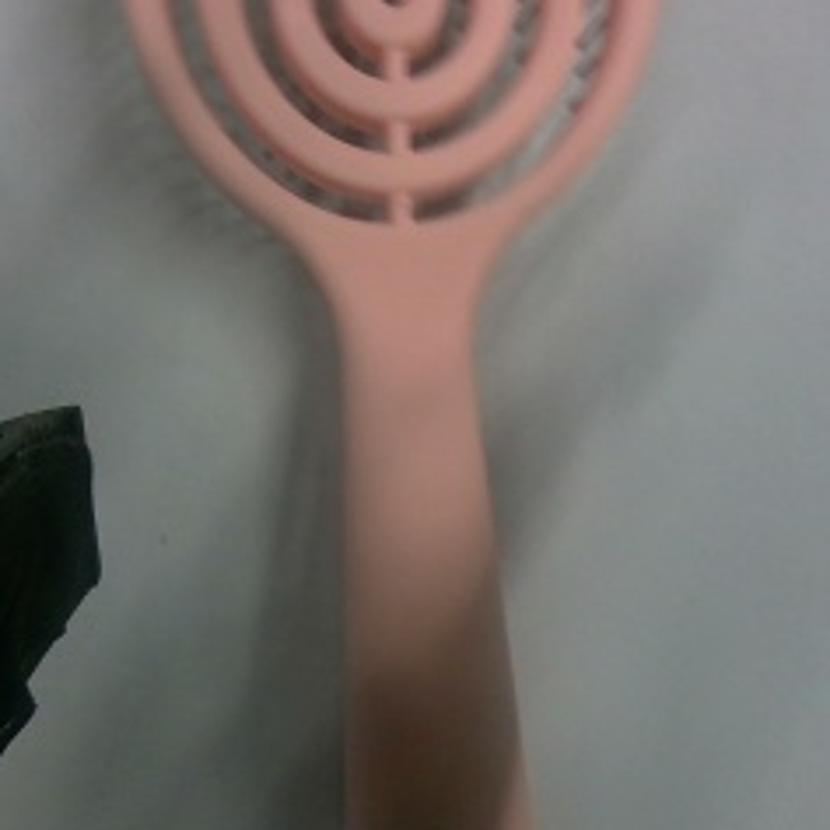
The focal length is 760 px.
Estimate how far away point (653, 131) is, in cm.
14.3
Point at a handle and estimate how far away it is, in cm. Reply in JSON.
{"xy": [436, 761], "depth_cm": 10.9}
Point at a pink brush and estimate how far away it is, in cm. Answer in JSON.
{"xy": [393, 113], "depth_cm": 10.4}
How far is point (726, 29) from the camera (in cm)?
14.4
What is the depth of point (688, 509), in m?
0.147
